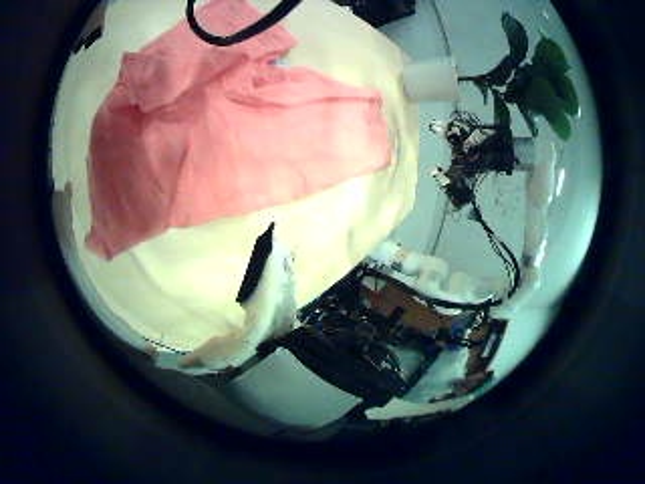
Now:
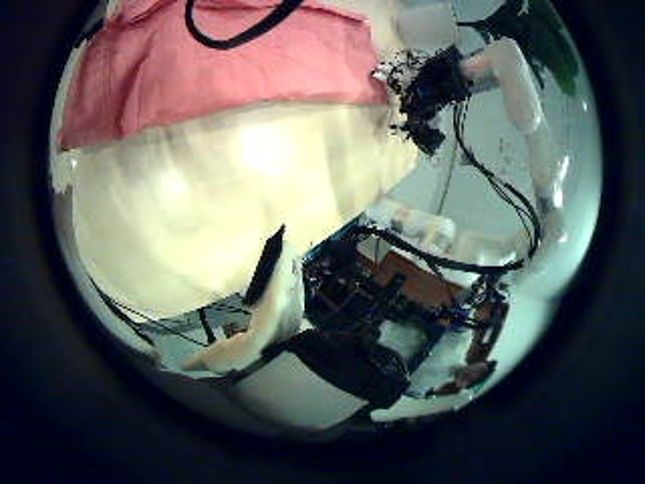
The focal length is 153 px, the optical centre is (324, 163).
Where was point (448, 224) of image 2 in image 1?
[441, 264]
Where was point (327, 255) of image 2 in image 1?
[335, 292]
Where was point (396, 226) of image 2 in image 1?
[396, 266]
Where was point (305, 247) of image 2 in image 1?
[320, 290]
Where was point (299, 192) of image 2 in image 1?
[320, 251]
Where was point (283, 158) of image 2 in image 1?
[310, 229]
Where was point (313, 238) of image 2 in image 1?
[327, 283]
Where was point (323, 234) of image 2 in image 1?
[335, 279]
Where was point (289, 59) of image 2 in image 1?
[320, 154]
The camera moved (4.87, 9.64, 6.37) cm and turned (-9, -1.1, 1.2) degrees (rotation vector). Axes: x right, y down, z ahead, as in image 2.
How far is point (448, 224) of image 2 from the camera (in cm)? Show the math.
Same point in image 1: (441, 264)
Lens distortion: too large to triangulate
Depth ≈ 35.7 cm
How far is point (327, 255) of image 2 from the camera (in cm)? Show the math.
Same point in image 1: (335, 292)
Lens distortion: too large to triangulate
Depth ≈ 47.9 cm
